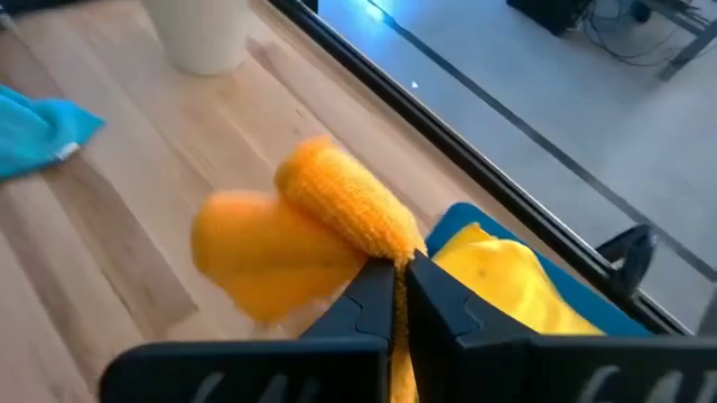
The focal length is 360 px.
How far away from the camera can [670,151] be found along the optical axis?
2.009 m

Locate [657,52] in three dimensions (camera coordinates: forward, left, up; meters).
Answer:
(2.597, -2.125, 1.092)

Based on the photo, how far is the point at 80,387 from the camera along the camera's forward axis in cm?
26.4

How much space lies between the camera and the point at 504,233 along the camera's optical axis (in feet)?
1.080

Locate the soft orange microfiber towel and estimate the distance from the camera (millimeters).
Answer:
(294, 240), 113 millimeters

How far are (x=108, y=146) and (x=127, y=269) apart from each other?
14.6cm

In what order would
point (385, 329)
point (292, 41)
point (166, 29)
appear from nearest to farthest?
point (385, 329)
point (166, 29)
point (292, 41)

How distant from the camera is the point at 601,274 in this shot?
0.395 meters

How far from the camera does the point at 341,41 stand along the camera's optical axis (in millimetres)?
525

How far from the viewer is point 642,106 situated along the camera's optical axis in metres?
2.199

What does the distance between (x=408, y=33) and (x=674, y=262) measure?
183.8cm

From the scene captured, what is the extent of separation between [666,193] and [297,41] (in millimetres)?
2093

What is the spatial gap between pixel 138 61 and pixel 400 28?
2.085 meters

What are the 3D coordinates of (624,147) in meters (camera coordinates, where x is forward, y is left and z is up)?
(1.967, -1.431, 0.305)

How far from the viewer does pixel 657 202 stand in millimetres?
1780

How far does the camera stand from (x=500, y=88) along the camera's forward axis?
207.5 cm

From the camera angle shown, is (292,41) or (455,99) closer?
(292,41)

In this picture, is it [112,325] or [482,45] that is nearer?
[112,325]
